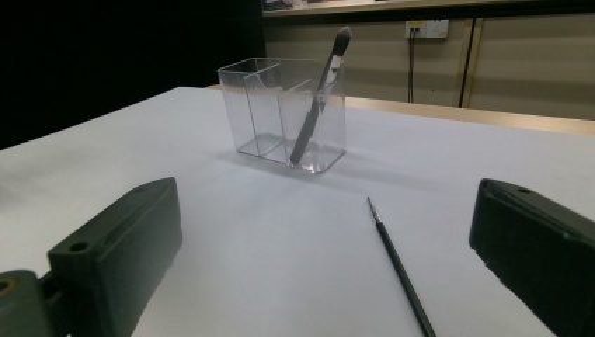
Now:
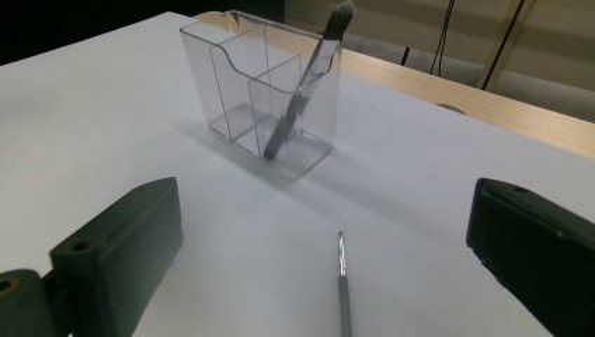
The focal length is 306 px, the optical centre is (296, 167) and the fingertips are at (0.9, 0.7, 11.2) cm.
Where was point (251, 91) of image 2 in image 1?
[280, 104]
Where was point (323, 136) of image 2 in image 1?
[336, 145]
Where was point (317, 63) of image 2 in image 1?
[329, 75]
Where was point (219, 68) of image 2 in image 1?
[252, 91]
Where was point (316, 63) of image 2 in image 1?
[328, 75]
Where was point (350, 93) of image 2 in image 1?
[351, 117]
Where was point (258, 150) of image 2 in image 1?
[286, 158]
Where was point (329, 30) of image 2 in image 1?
[335, 48]
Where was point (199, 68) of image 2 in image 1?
[233, 98]
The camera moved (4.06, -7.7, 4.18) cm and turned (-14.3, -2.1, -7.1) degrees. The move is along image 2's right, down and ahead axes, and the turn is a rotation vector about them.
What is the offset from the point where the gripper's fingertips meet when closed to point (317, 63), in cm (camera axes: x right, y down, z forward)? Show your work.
Same point in image 1: (329, 75)
Lens distortion: small
Corrected for the turn = (329, 75) rotated by (14.3, 2.1, 7.1) degrees = (363, -11)
Shift in y = -11 − 63 = -74 px
Pixels from centre = -11 − 167 = -178 px
Depth = (focal length × move down − pixels from centre × move ahead) / shift = (306 × (-7.7) − (-178) × 4.18) / (-74) = (-2356.2 − (-744.04)) / (-74) = -1612.16 / (-74) = 21.8 cm
Right of the camera = (x − centre x) × depth / focal length = (317 − 296) × 21.8 / 306 = 1.5 cm
Down from the camera = (y − centre y) × depth / focal length = (63 − 167) × 21.8 / 306 = -7.4 cm
Offset = (right, down, depth) − fingertips = (1.5, -7.4, 21.8) − (0.9, 0.7, 11.2) = (0.6, -8.1, 10.6) cm
Between the fingers? no
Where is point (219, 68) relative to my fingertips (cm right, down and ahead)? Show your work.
Same point in image 1: (252, 91)
Lens distortion: small
Corrected for the turn = (252, 91) rotated by (14.3, 2.1, 7.1) degrees = (275, -2)
Shift in y = -2 − 68 = -70 px
Pixels from centre = -2 − 167 = -169 px
Depth = (focal length × move down − pixels from centre × move ahead) / shift = (306 × (-7.7) − (-169) × 4.18) / (-70) = (-2356.2 − (-706.42)) / (-70) = -1649.78 / (-70) = 23.6 cm
Right of the camera = (x − centre x) × depth / focal length = (219 − 296) × 23.6 / 306 = -5.9 cm
Down from the camera = (y − centre y) × depth / focal length = (68 − 167) × 23.6 / 306 = -7.6 cm
Offset = (right, down, depth) − fingertips = (-5.9, -7.6, 23.6) − (0.9, 0.7, 11.2) = (-6.8, -8.3, 12.4) cm
Between the fingers? no
